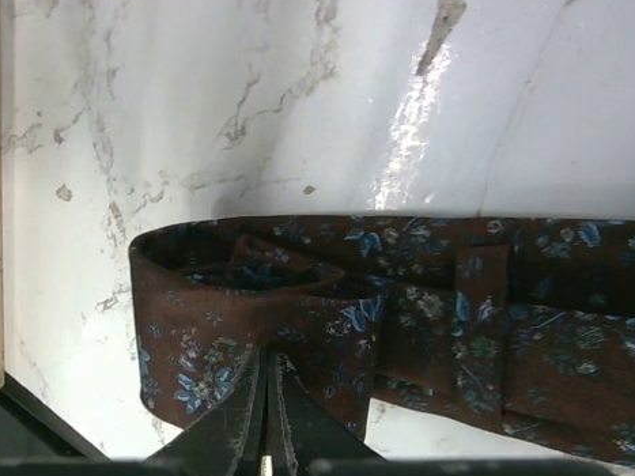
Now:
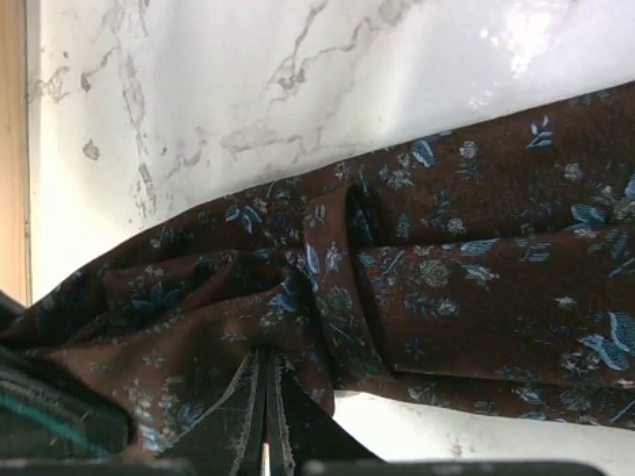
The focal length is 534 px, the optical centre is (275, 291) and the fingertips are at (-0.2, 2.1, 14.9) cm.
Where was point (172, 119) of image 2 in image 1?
[137, 165]
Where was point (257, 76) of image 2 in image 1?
[208, 131]
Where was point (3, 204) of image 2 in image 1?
out of view
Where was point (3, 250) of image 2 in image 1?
out of view
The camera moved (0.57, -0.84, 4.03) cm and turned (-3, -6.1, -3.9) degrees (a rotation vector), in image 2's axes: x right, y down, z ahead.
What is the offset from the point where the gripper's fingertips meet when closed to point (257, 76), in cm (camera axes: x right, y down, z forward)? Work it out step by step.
Match in image 1: (208, 131)
Lens distortion: small
Corrected for the turn = (208, 131) rotated by (3, 6.1, 3.9) degrees = (277, 99)
Shift in y = 99 - 76 = 23 px
Pixels from centre = 99 - 291 = -192 px
Depth = (focal length * move down - pixels from centre * move ahead) / shift = (534 * (-0.84) - (-192) * 4.03) / 23 = (-448.56 - (-773.76)) / 23 = 325.2 / 23 = 14.1 cm
Right of the camera = (x - centre x) * depth / focal length = (257 - 275) * 14.1 / 534 = -0.5 cm
Down from the camera = (y - centre y) * depth / focal length = (76 - 291) * 14.1 / 534 = -5.7 cm
From the fingertips = (right, down, depth) - fingertips = (-0.5, -5.7, 14.1) - (-0.2, 2.1, 14.9) = (-0.3, -7.8, -0.8) cm
Between the fingers? no
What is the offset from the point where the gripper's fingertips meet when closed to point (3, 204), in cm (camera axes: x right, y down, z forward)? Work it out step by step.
Match in image 1: out of view, so can't triangulate
Estimated depth ~ 24.6 cm
Right of the camera ~ -12.7 cm
Down from the camera ~ -4.0 cm
From the fingertips = (right, down, depth) - fingertips = (-12.7, -4.0, 24.6) - (-0.2, 2.1, 14.9) = (-12.5, -6.1, 9.7) cm
Between the fingers? no
